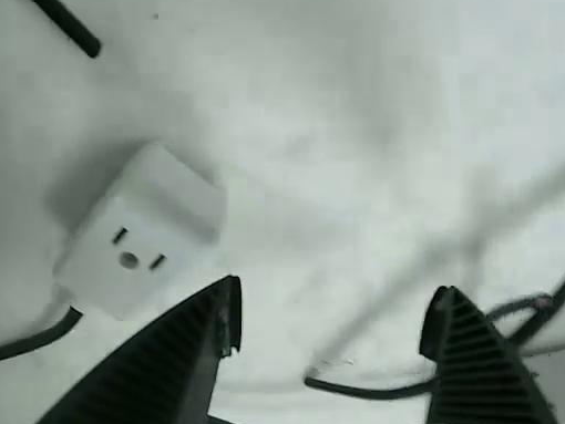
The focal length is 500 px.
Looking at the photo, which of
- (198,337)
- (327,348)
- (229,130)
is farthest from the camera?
(327,348)

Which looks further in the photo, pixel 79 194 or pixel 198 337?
pixel 79 194

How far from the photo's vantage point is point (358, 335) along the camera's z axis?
0.578 ft

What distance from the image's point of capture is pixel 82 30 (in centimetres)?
12.7

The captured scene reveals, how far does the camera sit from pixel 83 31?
12.7cm

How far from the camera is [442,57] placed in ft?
0.41

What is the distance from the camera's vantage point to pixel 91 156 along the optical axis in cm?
14.6

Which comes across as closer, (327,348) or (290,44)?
(290,44)

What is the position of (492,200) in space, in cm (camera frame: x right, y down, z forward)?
(5.9, -0.3, 14.6)

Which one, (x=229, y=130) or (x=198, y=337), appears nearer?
(x=198, y=337)

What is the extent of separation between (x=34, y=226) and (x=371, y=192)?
10.7 cm

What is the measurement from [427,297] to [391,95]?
0.227 ft

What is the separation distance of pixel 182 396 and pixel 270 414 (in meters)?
0.12

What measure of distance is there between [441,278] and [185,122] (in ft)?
0.30

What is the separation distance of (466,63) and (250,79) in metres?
0.05

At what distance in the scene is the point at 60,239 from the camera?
16.3cm

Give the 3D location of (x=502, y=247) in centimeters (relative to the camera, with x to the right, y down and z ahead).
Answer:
(6.6, 1.1, 15.4)

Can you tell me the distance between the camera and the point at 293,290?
0.17m

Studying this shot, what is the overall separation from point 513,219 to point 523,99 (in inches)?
1.41

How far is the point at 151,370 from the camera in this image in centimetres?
9.5

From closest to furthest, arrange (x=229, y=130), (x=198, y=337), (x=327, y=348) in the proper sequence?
(x=198, y=337), (x=229, y=130), (x=327, y=348)

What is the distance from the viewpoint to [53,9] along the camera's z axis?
0.408 feet

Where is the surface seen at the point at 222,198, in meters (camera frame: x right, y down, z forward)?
(-0.018, -0.004, 0.151)
